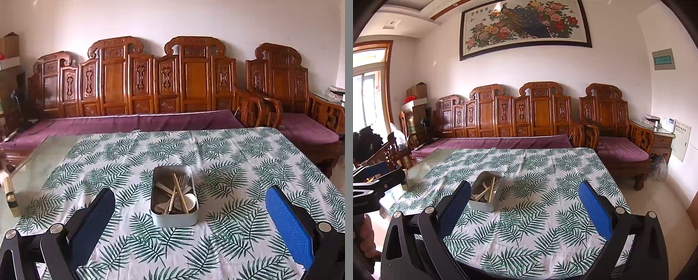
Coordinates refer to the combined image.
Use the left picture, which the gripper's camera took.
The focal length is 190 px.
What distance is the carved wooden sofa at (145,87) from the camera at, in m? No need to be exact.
Looks like 1.53 m.
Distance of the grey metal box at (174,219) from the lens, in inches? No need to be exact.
Looks like 17 in.
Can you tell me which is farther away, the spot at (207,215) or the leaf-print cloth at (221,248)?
Farther: the spot at (207,215)
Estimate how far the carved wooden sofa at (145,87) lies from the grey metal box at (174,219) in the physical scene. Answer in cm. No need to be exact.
Estimated: 129 cm.
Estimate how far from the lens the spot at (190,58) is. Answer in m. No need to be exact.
I'd estimate 1.47 m.
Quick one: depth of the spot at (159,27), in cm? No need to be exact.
Depth: 140 cm.
